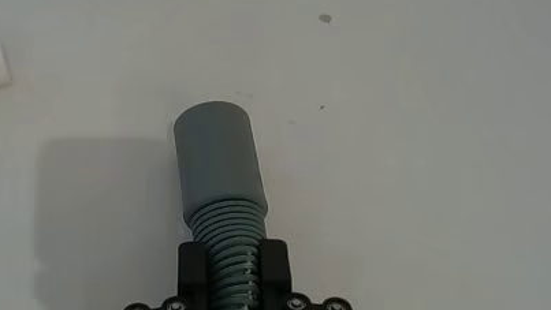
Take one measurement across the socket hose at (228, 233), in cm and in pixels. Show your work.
Physical size ≈ 2.3 cm
Edge pixels: (194, 238), (263, 230)
Size in the image = √((263 − 194)² + (238 − 230)²) = 69 px
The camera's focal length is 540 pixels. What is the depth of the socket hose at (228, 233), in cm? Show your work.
Distance = focal length × physical size / size in the image = 540 × 2.3 / 69 = 18.0 cm
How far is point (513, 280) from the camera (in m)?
0.200
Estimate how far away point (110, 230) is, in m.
0.198
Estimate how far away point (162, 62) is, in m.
0.242
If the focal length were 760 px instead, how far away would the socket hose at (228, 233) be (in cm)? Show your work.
Distance = focal length × physical size / size in the image = 760 × 2.3 / 69 = 25.3 cm
